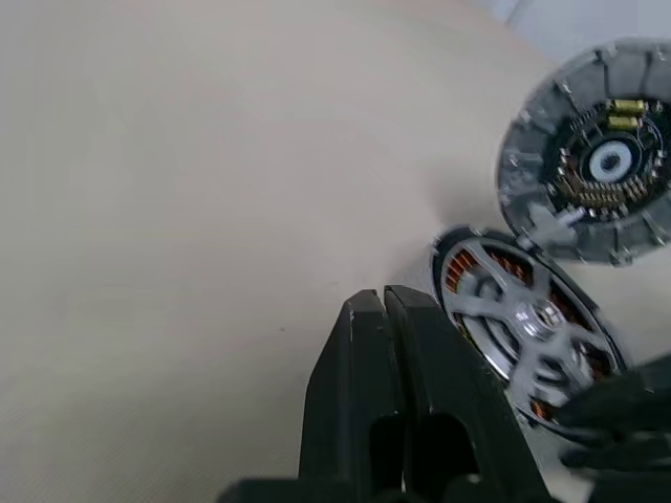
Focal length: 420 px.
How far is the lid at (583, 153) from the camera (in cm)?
16.8
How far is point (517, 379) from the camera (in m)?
0.139
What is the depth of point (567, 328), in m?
0.161
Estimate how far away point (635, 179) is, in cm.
16.7
